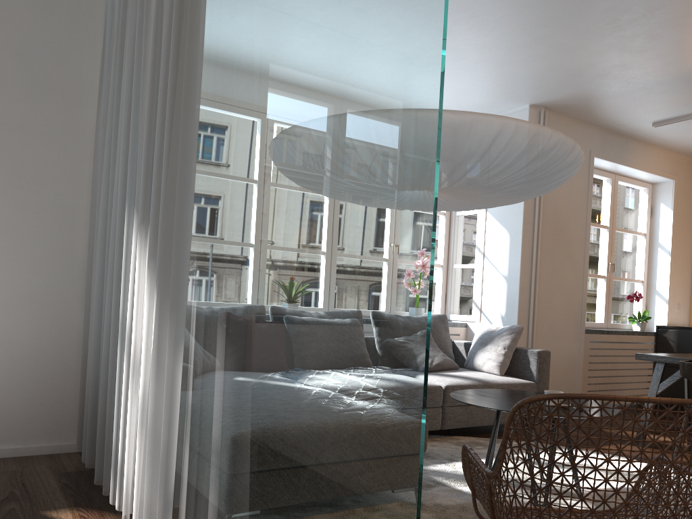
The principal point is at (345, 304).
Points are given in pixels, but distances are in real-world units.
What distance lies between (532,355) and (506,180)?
2.47 m

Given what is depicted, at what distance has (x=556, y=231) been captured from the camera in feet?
18.2

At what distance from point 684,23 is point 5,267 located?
14.0 feet

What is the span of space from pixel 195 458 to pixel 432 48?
58.7 inches

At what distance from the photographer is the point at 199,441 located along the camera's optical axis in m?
1.97

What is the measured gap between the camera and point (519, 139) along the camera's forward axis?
7.43 ft

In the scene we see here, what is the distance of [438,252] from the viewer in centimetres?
3338

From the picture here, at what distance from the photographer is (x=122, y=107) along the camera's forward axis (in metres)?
2.70

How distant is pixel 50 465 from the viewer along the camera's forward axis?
309cm

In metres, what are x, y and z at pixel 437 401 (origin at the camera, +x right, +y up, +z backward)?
(0.62, -0.66, -4.06)

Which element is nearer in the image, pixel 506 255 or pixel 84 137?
pixel 84 137

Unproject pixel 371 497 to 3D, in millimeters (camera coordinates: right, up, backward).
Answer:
(48, -367, -1139)

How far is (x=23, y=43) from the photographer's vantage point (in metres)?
3.19

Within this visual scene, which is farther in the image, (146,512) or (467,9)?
(467,9)

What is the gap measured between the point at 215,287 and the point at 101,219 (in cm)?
134

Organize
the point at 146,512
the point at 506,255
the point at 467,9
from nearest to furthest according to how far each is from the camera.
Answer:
1. the point at 146,512
2. the point at 467,9
3. the point at 506,255

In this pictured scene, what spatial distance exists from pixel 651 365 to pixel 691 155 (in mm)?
2381

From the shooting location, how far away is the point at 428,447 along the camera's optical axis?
3.91m

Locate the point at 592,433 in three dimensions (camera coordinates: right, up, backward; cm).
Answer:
(65, -34, -157)

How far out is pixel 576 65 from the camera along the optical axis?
445 centimetres

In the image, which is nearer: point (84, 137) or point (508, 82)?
point (84, 137)

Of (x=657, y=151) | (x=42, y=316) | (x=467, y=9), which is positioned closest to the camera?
(x=42, y=316)

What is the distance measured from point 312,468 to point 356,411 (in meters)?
0.23
